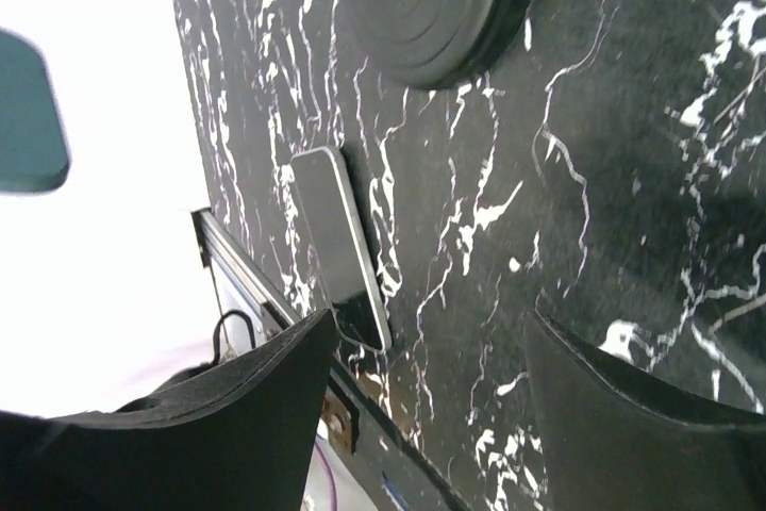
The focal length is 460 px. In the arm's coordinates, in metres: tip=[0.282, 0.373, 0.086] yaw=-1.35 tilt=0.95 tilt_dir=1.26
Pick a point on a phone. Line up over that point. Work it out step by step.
Phone: at (328, 208)
Going straight down, the gripper lands at: (562, 262)
Gap right in the picture ≈ -0.181 m
Gap up in the picture ≈ -0.021 m, ignoring height (the point only appears above the landing spot because of the viewpoint)
Picture right, in the arm's axes = (cos(yaw), sin(yaw)) = (cos(-1.35), sin(-1.35)) = (0.219, -0.976)
Picture up, in the arm's axes = (-sin(yaw), cos(yaw)) = (0.976, 0.219)
Move = gap right · picture right + gap up · picture up = -0.181 · (0.219, -0.976) + (-0.021) · (0.976, 0.219) = (-0.060, 0.172) m
Goal = tip + move = (0.282, 0.373) + (-0.060, 0.172) = (0.222, 0.545) m
Distance to move = √((-0.060)² + 0.172²) = 0.182 m
Lined up already (within 0.02 m)? 0.182 ≥ 0.02, so no
